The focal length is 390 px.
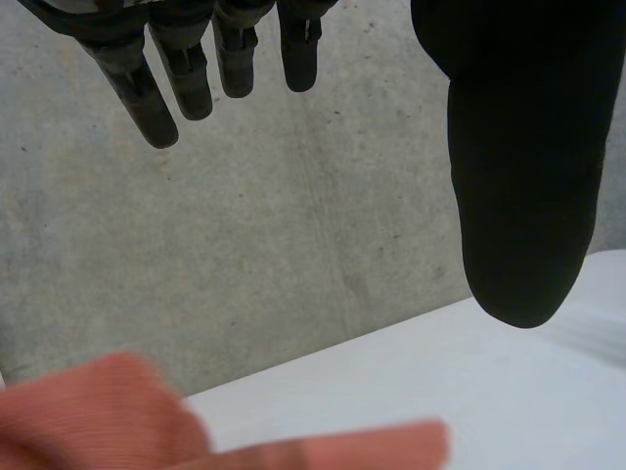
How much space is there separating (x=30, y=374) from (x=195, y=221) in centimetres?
35.7

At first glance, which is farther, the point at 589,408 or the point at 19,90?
the point at 19,90

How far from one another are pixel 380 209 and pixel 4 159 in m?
0.64

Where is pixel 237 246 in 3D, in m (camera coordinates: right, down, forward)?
(-0.137, 0.014, 0.686)

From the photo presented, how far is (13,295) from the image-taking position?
604 mm

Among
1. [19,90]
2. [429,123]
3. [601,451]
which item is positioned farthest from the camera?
[429,123]

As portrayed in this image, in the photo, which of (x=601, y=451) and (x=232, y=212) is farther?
(x=232, y=212)

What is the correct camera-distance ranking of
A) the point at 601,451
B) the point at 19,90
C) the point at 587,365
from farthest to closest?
the point at 19,90, the point at 587,365, the point at 601,451

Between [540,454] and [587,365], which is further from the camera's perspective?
[587,365]

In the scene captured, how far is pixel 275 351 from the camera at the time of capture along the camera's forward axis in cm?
71.0

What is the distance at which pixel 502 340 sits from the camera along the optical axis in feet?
1.94

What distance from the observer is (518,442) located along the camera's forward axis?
383 mm

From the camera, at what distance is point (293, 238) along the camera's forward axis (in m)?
0.71

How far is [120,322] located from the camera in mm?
644

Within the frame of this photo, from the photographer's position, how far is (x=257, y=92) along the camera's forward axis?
2.237ft

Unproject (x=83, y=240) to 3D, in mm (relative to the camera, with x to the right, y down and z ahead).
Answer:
(-378, 4, 625)

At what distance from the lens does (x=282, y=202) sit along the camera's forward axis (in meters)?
0.70

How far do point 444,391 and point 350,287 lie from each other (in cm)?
28.1

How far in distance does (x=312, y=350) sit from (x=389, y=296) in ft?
0.61

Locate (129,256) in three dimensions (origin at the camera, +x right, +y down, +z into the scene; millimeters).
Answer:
(-310, 30, 643)

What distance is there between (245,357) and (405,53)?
0.66m

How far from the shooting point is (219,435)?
53.1 centimetres

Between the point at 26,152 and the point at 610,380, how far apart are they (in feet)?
2.84
